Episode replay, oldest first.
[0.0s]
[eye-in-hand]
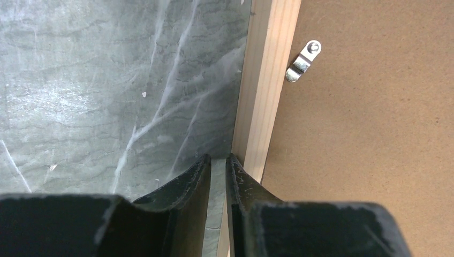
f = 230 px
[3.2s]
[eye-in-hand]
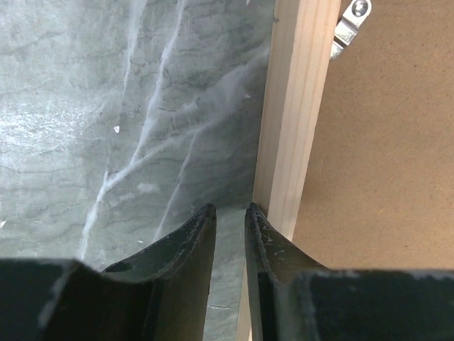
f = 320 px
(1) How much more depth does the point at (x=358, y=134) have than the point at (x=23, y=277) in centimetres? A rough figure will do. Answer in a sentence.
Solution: Taking the point at (x=23, y=277) as the reference, the point at (x=358, y=134) is farther away by 11 centimeters.
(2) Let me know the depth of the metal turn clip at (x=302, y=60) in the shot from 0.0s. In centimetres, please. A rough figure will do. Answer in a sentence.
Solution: In camera coordinates, the metal turn clip at (x=302, y=60) in the shot from 0.0s has a depth of 14 centimeters.
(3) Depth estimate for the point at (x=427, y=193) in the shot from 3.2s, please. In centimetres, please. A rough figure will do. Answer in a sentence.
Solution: Seen from the camera, the point at (x=427, y=193) in the shot from 3.2s lies at a depth of 17 centimeters.
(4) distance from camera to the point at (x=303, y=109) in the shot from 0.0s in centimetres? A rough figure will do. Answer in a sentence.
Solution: The camera is separated from the point at (x=303, y=109) in the shot from 0.0s by 15 centimeters.
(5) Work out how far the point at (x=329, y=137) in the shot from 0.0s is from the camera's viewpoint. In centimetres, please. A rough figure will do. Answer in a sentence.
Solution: The scene depth at the point at (x=329, y=137) in the shot from 0.0s is 17 centimeters.
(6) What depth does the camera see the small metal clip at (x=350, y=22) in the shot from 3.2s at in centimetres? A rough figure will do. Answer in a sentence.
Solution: The distance between the lens and the small metal clip at (x=350, y=22) in the shot from 3.2s is 12 centimeters.
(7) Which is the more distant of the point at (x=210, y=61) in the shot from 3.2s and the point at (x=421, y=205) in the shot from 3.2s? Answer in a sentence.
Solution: Given the point at (x=210, y=61) in the shot from 3.2s and the point at (x=421, y=205) in the shot from 3.2s, the farther one from the lens is the point at (x=421, y=205) in the shot from 3.2s.
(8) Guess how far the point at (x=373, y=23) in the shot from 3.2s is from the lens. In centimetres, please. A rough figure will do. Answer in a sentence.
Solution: The point at (x=373, y=23) in the shot from 3.2s sits 12 centimeters from the camera.
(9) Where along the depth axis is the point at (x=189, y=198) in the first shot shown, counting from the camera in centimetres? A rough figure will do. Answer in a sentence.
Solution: The point at (x=189, y=198) in the first shot shown sits 8 centimeters from the camera.
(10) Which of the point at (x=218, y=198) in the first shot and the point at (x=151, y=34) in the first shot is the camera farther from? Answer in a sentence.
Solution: Between the point at (x=218, y=198) in the first shot and the point at (x=151, y=34) in the first shot, the one lying at greater depth is the point at (x=218, y=198) in the first shot.
